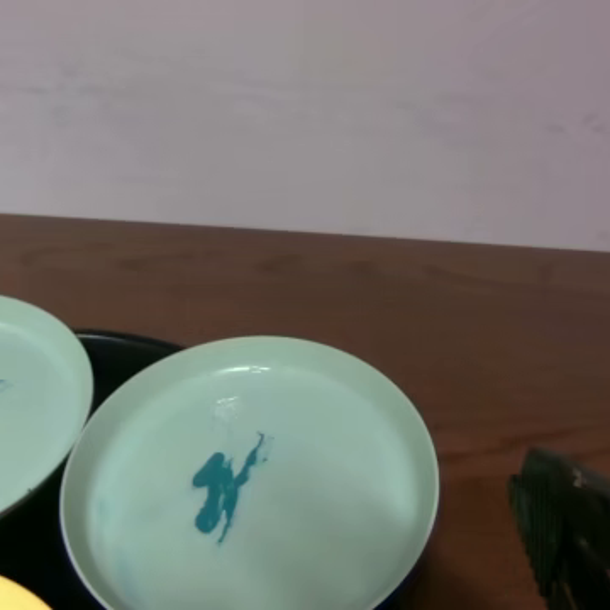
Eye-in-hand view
1. What lateral offset separates the pale plate at (265, 417) from the gripper's fingertips?
1.9 cm to the right
2. How deep is the pale plate at (265, 417) relative to the fingertips, in the gripper's pointing direction?
18.5 cm
